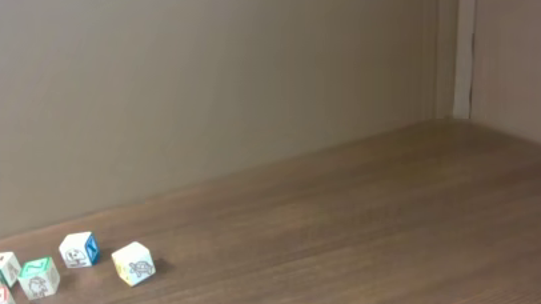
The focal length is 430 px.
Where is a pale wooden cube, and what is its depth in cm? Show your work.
Position in the image: (39, 275)
Edges: (33, 260), (45, 295)
Span in pixels = √((45 - 33)² + (295 - 260)²) = 37 px
True span ≈ 4.0 cm
Distance from the camera = focal length · true span / span in pixels = 430 · 4.0 / 37 = 46.5 cm
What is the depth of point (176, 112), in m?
0.601
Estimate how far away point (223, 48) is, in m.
0.581
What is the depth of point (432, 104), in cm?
69.7
